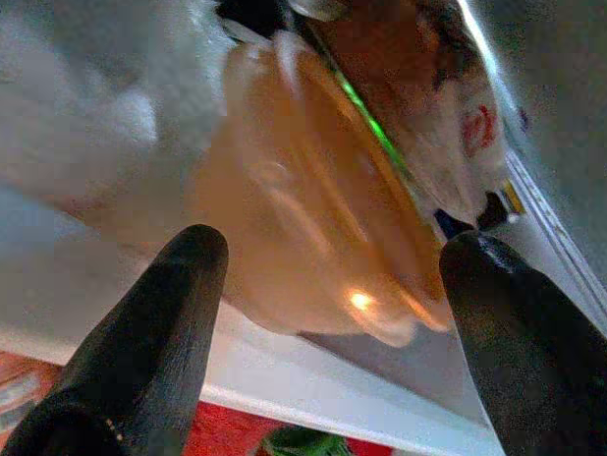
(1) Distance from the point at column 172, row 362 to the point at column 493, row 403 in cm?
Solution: 6.1 centimeters.
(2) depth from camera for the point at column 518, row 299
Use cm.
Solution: 7.1 centimeters.
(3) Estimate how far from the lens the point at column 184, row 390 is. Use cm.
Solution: 6.9 centimeters.
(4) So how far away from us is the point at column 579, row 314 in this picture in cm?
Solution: 6.8 centimeters.
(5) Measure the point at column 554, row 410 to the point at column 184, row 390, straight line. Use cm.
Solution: 6.0 centimeters.
